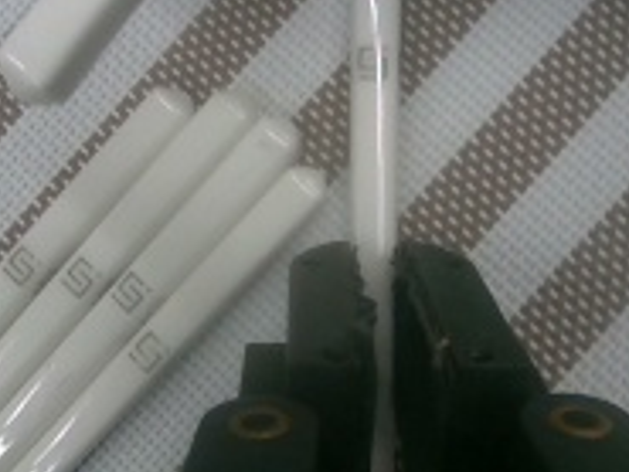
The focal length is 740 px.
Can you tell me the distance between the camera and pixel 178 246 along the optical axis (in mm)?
108

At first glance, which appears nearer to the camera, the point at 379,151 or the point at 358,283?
the point at 358,283

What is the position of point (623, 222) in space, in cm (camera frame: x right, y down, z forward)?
(4.7, -0.2, 11.3)

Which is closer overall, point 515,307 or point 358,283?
point 358,283

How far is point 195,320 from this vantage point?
107 mm

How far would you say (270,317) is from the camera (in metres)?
0.111

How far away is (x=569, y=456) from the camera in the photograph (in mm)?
65

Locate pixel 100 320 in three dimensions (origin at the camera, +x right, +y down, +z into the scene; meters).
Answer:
(-0.032, 0.013, 0.108)

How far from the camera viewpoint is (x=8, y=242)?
11.8cm

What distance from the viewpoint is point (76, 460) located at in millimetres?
110

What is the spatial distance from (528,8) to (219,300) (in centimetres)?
6.6

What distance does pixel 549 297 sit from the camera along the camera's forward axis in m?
0.112

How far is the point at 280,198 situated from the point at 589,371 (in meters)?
0.053

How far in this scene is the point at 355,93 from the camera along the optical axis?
115 mm

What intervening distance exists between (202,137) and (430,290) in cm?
4.4

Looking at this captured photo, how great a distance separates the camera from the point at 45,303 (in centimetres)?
10.9

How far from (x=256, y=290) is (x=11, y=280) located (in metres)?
0.037

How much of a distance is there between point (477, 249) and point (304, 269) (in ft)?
0.091

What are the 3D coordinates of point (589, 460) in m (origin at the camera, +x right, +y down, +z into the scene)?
(0.024, 0.020, 0.065)
